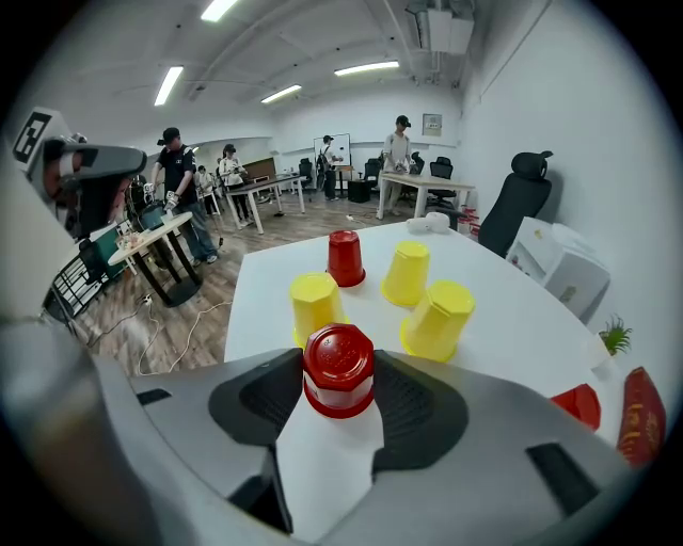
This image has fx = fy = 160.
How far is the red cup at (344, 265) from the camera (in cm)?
25.9
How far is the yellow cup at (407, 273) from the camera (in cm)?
21.9
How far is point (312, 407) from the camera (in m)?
0.130
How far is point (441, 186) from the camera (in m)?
1.563
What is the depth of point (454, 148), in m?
2.855
